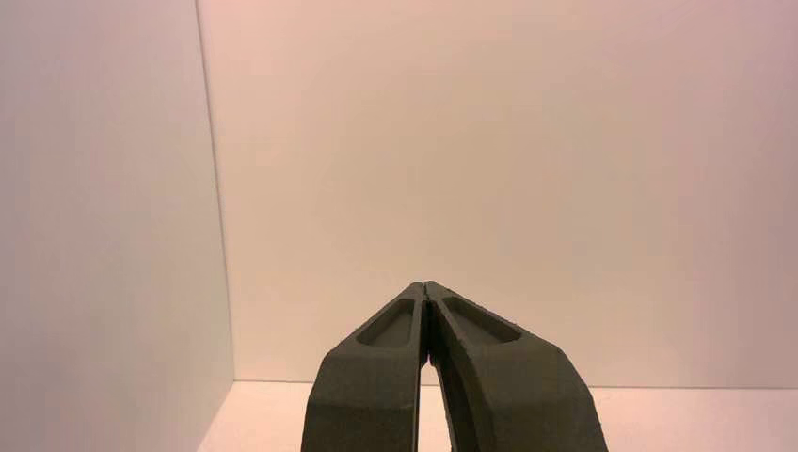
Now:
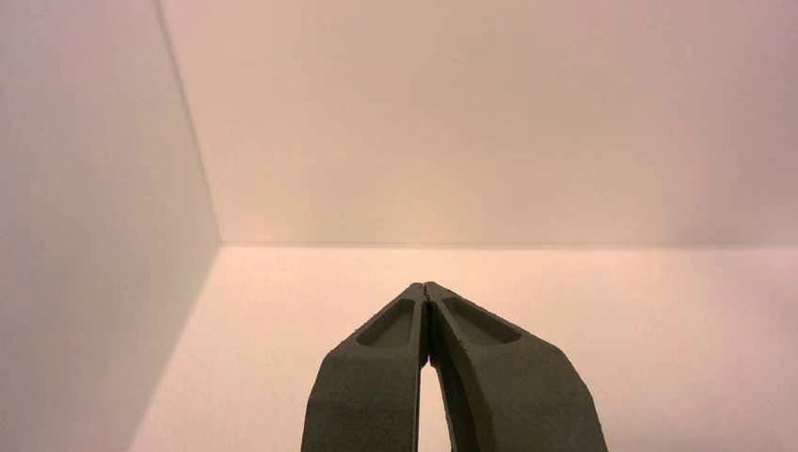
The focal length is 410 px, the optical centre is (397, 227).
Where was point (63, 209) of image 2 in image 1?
[114, 340]
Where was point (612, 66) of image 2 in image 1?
[607, 223]
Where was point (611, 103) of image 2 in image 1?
[612, 254]
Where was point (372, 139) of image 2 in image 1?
[394, 286]
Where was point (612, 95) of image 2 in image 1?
[612, 248]
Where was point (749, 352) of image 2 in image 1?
out of view
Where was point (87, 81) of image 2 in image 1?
[159, 231]
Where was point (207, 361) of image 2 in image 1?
out of view
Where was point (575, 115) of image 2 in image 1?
[580, 265]
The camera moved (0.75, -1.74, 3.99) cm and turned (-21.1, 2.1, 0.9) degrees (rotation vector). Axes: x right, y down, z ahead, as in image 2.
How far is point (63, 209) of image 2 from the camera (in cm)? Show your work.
In image 1: (114, 340)
Lens distortion: small
Corrected for the turn = (114, 340) rotated by (21.1, -2.1, -0.9) degrees = (102, 192)
Shift in x = 102 - 63 = 39 px
Pixels from centre = 102 - 397 = -295 px
Depth = (focal length * move right - pixels from centre * move ahead) / shift = (410 * 0.75 - (-295) * 3.99) / 39 = (307.5 - (-1177.05)) / 39 = 1484.55 / 39 = 38.1 cm
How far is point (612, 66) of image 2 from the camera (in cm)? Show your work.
In image 1: (607, 223)
Lens distortion: small
Corrected for the turn = (607, 223) rotated by (21.1, -2.1, -0.9) degrees = (602, 62)
Shift in x = 602 - 612 = -10 px
Pixels from centre = 602 - 397 = 205 px
Depth = (focal length * move right - pixels from centre * move ahead) / shift = (410 * 0.75 - 205 * 3.99) / (-10) = (307.5 - 817.95) / (-10) = -510.45 / (-10) = 51.0 cm
